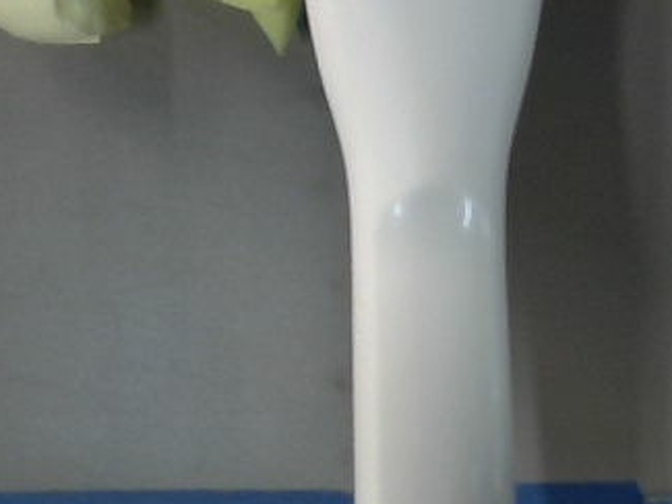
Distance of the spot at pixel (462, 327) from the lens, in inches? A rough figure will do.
6 inches
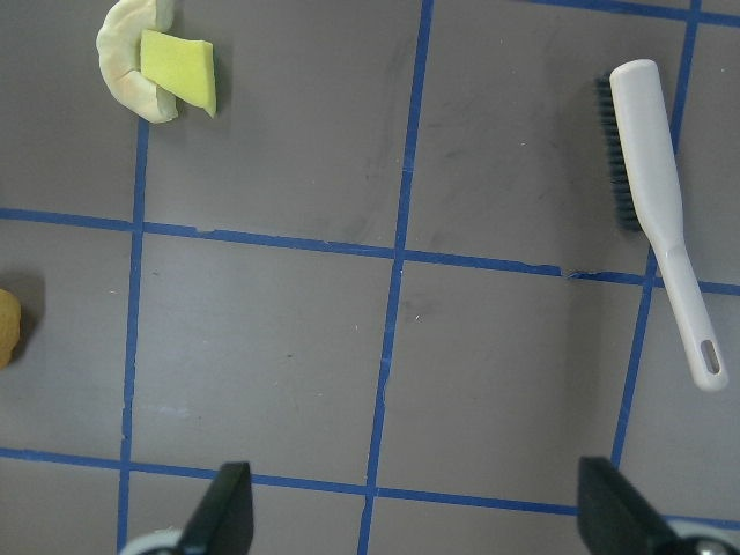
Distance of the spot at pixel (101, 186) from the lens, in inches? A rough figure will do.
19 inches
